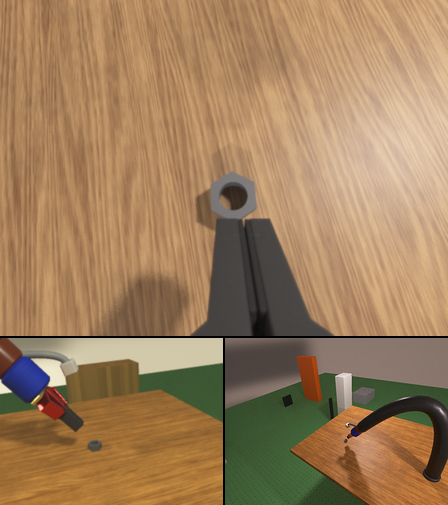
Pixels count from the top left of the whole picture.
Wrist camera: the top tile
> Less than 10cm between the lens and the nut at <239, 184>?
no
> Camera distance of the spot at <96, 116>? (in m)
approximately 0.183m
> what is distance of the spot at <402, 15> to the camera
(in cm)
approximately 20.1cm
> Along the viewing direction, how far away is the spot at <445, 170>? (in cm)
approximately 16.6cm
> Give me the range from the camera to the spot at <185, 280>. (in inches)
approximately 6.0in
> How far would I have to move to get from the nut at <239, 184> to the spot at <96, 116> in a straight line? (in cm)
approximately 11.1cm
